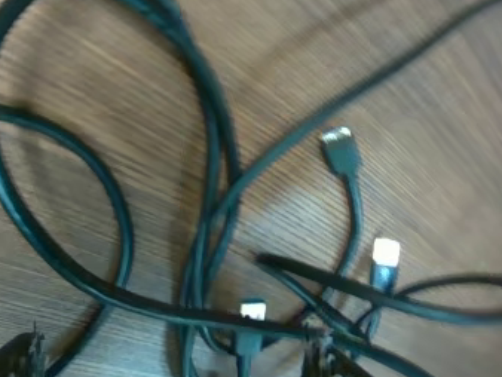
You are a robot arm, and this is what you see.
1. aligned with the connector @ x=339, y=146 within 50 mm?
no
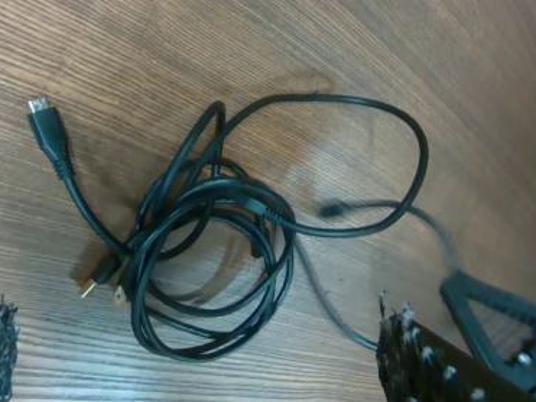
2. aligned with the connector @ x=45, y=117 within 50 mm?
no
